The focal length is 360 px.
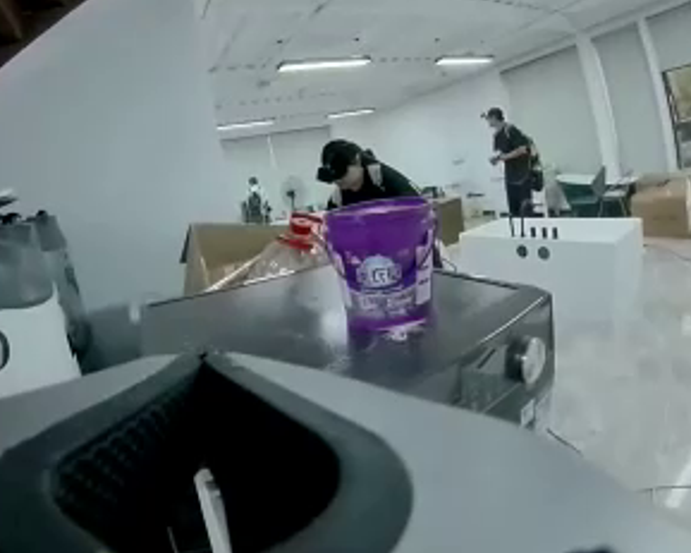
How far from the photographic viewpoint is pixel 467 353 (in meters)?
0.475

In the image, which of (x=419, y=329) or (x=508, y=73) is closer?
(x=419, y=329)

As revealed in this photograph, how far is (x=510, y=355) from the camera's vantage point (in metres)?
0.525

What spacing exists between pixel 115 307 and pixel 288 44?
3388mm

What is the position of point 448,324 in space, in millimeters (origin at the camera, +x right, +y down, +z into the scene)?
(146, 69, 554)

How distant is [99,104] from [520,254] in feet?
9.717

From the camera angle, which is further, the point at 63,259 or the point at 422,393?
the point at 63,259

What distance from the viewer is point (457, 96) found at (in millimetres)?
5821

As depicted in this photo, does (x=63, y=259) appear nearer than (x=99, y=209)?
Yes

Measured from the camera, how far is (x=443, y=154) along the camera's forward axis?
596.1 cm

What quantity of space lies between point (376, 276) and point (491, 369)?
0.194 meters

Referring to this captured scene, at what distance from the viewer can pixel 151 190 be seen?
145.9 cm

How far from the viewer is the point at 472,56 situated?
4.878 m

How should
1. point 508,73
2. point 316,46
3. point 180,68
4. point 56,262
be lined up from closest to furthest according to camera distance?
point 56,262 → point 180,68 → point 316,46 → point 508,73

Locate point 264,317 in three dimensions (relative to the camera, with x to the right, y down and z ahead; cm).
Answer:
(-14.0, 7.5, 65.1)

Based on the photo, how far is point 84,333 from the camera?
4.091 feet

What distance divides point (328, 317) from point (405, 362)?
0.194 m

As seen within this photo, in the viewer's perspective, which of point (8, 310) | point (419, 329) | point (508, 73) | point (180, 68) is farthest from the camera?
point (508, 73)

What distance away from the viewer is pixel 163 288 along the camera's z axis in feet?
5.229

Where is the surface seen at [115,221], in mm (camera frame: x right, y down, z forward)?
(-1009, -212, 1390)

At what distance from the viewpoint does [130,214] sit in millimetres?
1422

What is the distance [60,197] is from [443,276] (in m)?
1.504

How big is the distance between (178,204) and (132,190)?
23.1 centimetres
